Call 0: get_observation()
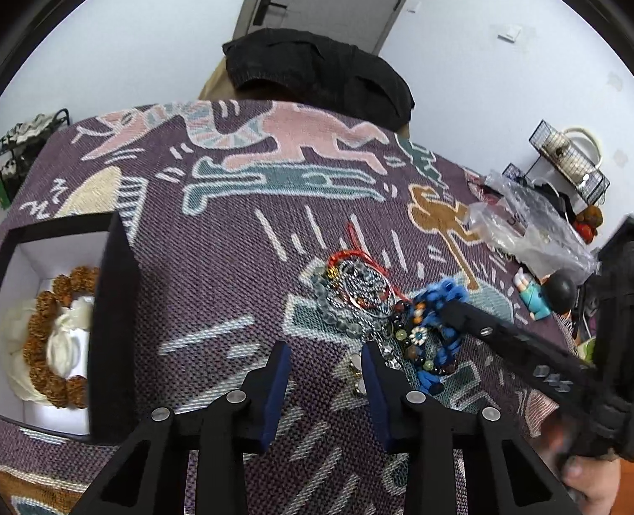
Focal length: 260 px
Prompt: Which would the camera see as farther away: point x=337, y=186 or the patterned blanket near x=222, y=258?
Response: Point x=337, y=186.

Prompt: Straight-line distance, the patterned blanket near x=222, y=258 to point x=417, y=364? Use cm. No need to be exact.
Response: 16 cm.

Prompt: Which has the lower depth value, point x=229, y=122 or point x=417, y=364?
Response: Point x=417, y=364.

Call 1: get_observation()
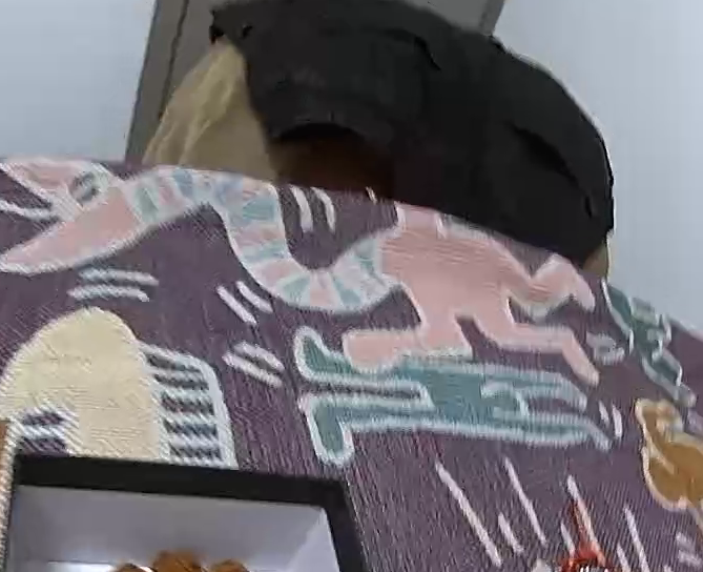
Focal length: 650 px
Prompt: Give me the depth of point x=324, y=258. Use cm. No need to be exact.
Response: 44 cm.

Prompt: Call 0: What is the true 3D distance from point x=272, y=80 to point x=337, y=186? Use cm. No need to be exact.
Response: 33 cm.

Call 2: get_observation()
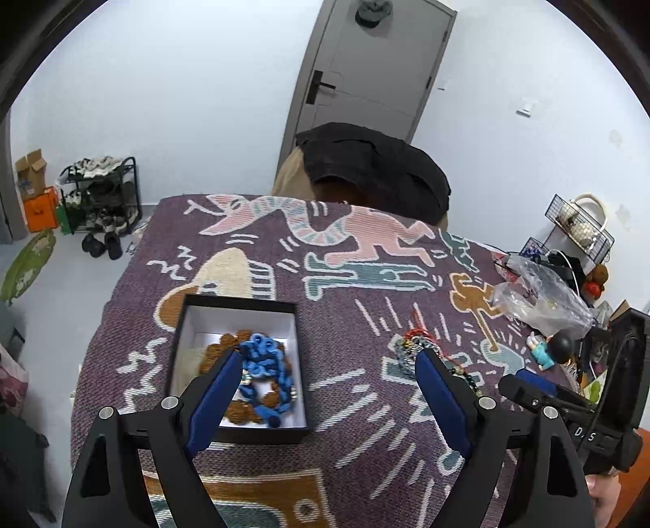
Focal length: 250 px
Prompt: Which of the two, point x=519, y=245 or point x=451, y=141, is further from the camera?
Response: Point x=451, y=141.

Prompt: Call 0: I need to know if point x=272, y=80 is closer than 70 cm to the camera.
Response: Yes.

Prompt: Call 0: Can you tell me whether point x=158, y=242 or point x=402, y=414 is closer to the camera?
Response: Point x=402, y=414.

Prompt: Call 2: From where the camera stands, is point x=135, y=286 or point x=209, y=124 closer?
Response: Point x=135, y=286.

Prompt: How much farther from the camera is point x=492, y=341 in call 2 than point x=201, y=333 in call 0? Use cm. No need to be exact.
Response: 20 cm.

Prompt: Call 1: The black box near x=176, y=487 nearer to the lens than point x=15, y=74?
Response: Yes.

